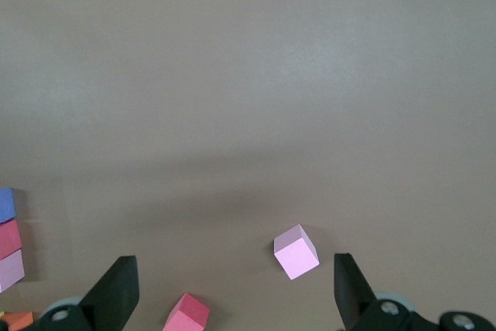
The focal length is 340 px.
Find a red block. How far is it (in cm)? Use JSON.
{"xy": [0, 241], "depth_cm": 62.7}
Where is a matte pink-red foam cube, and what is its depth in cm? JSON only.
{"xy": [186, 321], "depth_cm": 61.9}
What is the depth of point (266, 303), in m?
0.67
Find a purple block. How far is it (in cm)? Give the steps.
Location: (295, 254)
Endpoints: (284, 233), (306, 270)
Size in pixels = √((306 - 284)² + (270 - 233)²) = 43 px
True size ≈ 7.7 cm
Distance from the camera = focal length × true size / size in pixels = 340 × 7.7 / 43 = 60.9 cm
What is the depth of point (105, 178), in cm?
65.6
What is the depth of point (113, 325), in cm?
12.6
